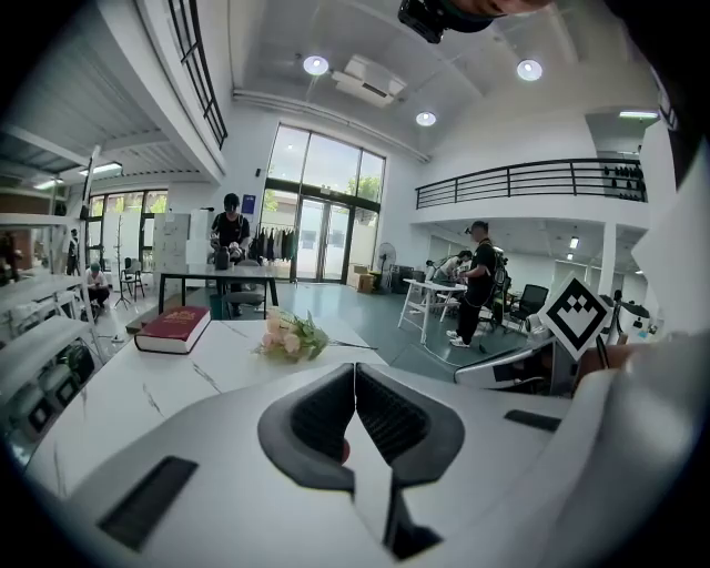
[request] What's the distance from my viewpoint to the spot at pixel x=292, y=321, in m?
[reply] 0.409
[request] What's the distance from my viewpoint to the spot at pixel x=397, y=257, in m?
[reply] 5.683
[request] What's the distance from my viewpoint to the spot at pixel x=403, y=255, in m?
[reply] 5.766
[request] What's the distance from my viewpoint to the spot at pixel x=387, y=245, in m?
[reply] 4.855
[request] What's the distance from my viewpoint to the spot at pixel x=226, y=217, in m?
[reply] 1.829
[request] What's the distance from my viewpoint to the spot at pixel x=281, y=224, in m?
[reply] 4.219
